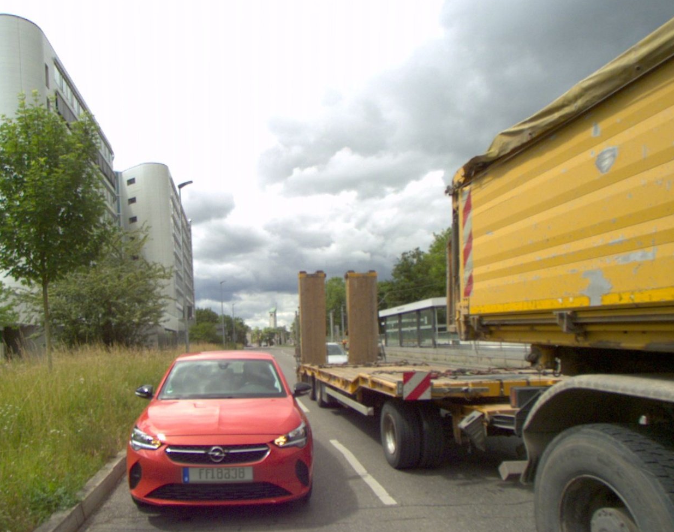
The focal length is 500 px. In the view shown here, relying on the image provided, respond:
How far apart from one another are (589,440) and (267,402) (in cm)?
373

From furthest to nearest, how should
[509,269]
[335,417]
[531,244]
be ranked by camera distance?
[335,417]
[509,269]
[531,244]

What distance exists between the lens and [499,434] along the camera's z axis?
4793mm

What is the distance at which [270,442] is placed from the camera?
4.05 meters

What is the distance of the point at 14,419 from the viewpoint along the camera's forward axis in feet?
18.5

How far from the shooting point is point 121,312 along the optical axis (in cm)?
1800

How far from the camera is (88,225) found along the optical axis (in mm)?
10596

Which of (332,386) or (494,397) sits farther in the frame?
(332,386)

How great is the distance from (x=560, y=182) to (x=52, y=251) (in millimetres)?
10056

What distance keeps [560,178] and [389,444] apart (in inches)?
162

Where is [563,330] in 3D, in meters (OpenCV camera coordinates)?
(1.05, 0.33, 2.61)

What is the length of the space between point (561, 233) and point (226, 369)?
3.90 m

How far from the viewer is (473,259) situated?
3567 millimetres

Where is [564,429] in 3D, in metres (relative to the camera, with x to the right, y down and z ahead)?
(1.21, 0.91, 2.88)

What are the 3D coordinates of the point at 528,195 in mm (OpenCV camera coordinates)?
(972, -346, 2957)

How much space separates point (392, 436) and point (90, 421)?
4395mm

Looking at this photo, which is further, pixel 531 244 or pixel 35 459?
pixel 35 459

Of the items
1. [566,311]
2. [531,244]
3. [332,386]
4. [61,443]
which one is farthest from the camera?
[332,386]

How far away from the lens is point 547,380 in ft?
10.1

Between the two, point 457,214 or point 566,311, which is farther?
point 457,214

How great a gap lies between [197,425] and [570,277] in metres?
3.18

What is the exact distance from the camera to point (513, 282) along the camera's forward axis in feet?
10.1

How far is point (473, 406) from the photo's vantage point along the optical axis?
5232 millimetres
